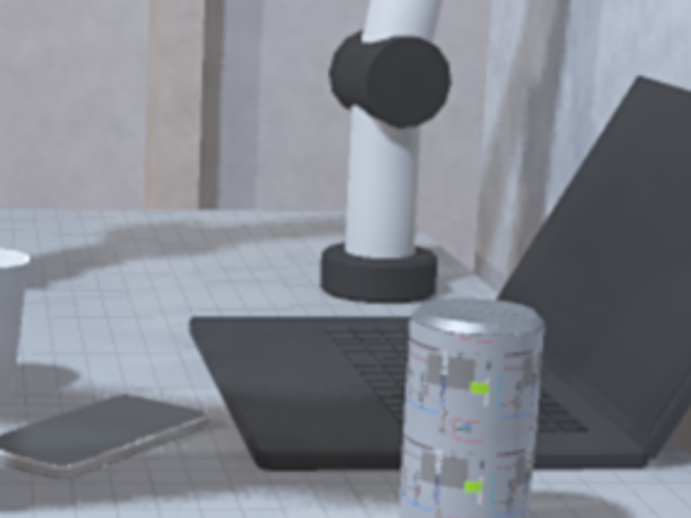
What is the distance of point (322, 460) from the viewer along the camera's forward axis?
1.095 m

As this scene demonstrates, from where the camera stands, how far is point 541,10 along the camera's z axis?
1.779m

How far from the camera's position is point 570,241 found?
1390mm

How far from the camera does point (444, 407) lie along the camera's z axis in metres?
0.956

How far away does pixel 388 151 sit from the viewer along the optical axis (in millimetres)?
1528

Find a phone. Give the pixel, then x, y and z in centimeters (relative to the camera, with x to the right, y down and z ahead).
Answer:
[91,436], at (-15.0, 10.6, 111.1)

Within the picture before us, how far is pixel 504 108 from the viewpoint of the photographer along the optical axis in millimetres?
1894

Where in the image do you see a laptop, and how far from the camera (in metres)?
[599,288], 1.305 metres

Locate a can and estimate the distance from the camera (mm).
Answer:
[470, 426], 954 mm

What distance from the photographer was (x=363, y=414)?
1175mm
